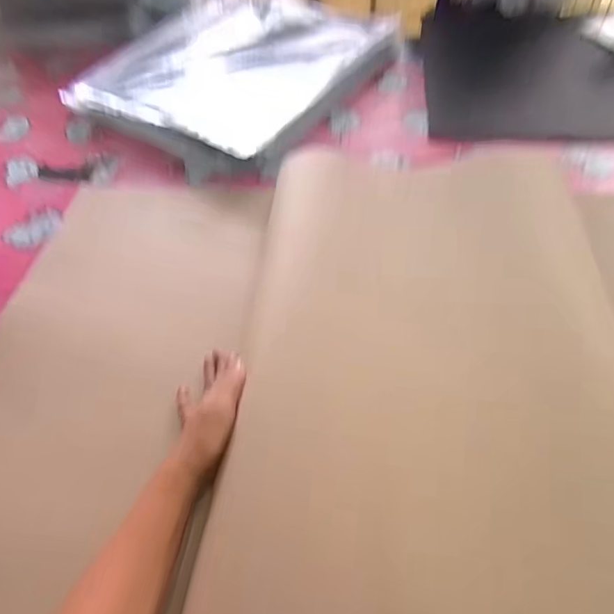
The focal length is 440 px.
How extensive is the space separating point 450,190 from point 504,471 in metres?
0.387

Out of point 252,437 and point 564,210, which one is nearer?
point 252,437

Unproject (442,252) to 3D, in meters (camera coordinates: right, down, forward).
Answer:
(0.170, -0.069, 0.548)

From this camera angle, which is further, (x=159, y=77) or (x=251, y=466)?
(x=159, y=77)

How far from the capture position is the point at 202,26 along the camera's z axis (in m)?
0.982

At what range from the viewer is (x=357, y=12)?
155.6 cm

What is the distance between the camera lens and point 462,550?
1.230 feet

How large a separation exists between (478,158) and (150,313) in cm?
54.8

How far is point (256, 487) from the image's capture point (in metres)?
0.391

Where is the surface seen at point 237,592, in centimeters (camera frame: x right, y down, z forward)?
(-5.8, 23.6, 35.6)

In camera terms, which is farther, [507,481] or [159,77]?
[159,77]

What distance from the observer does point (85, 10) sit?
117.3cm

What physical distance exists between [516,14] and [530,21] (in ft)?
0.174

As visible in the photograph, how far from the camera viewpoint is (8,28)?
1.085 metres

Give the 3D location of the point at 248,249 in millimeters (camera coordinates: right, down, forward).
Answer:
(-88, -86, 666)

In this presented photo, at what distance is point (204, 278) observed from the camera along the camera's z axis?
25.08 inches

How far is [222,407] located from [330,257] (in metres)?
0.238

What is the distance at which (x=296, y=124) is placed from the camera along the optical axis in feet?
2.372

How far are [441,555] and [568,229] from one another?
1.308 ft

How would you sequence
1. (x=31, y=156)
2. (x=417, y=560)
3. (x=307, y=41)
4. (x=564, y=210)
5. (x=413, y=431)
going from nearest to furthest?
(x=417, y=560), (x=413, y=431), (x=564, y=210), (x=31, y=156), (x=307, y=41)

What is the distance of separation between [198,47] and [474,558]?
1.012 meters

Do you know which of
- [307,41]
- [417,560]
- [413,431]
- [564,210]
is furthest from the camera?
[307,41]

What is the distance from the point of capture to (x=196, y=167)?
736mm
